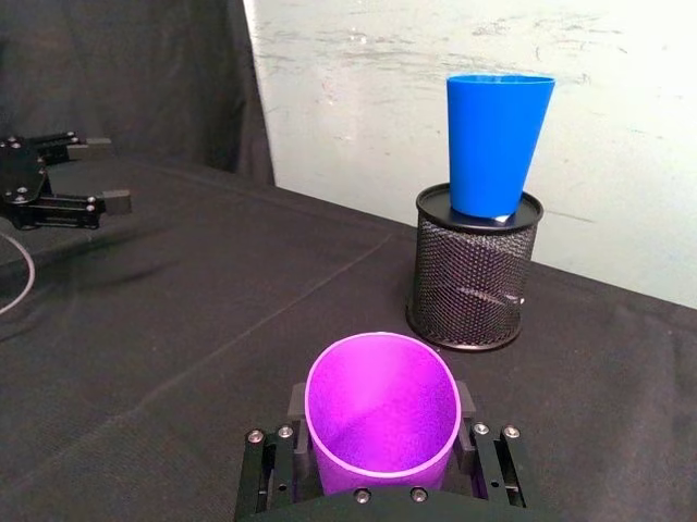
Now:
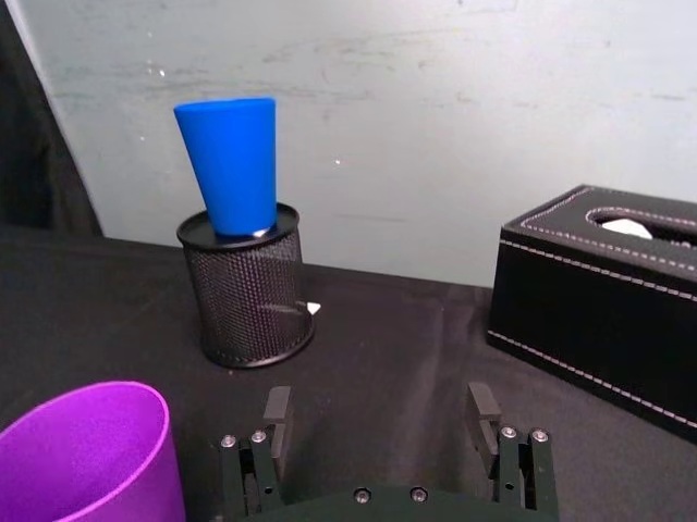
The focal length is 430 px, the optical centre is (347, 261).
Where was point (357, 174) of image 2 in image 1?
[550, 164]
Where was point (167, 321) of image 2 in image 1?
[368, 285]
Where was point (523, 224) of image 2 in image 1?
out of view
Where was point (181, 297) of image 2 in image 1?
[378, 264]
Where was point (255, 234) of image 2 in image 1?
[497, 219]
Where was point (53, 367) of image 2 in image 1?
[274, 306]
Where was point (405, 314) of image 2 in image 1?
[623, 330]
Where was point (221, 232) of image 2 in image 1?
[459, 210]
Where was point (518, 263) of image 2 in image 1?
out of view
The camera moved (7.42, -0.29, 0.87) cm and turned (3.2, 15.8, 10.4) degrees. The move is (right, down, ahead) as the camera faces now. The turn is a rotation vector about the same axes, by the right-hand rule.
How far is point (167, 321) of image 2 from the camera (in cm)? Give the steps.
In image 1: (368, 285)
Lens distortion: small
Without the rotation = (368, 285) rotated by (-3.2, -15.8, -10.4) degrees = (255, 317)
Disparity in x = 255 - 167 = 88 px
Pixels from centre = 255 - 347 = -92 px
Depth = (focal length * move right - pixels from centre * move ahead) / disparity = (430 * 7.42 - (-92) * 0.87) / 88 = (3190.6 - (-80.04)) / 88 = 3270.64 / 88 = 37.2 cm
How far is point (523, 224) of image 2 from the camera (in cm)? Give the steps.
In image 1: out of view, so can't triangulate
Depth ~ 28.2 cm
